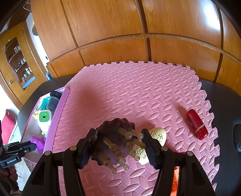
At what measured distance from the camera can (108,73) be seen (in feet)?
1.204

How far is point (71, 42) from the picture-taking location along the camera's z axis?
39.9 cm

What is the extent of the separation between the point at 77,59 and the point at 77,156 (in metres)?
0.580

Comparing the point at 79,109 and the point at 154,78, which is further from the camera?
the point at 154,78

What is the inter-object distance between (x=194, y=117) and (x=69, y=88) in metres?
0.450

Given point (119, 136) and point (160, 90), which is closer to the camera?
point (119, 136)

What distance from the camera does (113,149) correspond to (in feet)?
0.263

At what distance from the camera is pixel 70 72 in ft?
1.956

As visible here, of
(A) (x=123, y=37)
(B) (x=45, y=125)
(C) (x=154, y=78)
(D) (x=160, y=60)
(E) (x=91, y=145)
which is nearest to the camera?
(E) (x=91, y=145)

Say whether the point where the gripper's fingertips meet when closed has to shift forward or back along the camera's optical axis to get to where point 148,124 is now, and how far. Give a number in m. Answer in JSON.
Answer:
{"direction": "forward", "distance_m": 0.057}

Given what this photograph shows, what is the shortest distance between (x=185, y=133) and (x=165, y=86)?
153 millimetres

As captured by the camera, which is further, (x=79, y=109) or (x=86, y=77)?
(x=86, y=77)

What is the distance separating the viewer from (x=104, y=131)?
0.090m

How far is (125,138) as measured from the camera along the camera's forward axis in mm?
91

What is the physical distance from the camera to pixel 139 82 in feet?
0.930

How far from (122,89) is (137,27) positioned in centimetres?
27.5

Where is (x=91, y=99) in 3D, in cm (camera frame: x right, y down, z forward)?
(-8.6, -1.8, 27.7)

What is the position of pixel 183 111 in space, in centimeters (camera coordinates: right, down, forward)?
(15.6, 1.4, 18.3)

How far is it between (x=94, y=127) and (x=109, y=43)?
14.99 inches

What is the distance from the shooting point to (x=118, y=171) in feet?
0.440

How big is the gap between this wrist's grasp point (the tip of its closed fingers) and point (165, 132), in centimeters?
8.2

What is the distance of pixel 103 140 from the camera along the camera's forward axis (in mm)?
87

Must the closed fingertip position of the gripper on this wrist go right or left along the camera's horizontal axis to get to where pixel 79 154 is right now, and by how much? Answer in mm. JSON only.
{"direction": "left", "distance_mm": 34}

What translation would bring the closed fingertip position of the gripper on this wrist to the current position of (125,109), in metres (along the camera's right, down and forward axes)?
(0.015, -0.026, 0.096)

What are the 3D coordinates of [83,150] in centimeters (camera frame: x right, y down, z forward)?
(-3.1, 4.0, 7.1)

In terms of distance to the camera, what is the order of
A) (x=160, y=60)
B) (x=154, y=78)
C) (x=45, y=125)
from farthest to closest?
(x=160, y=60) → (x=154, y=78) → (x=45, y=125)

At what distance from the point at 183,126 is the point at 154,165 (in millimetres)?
146
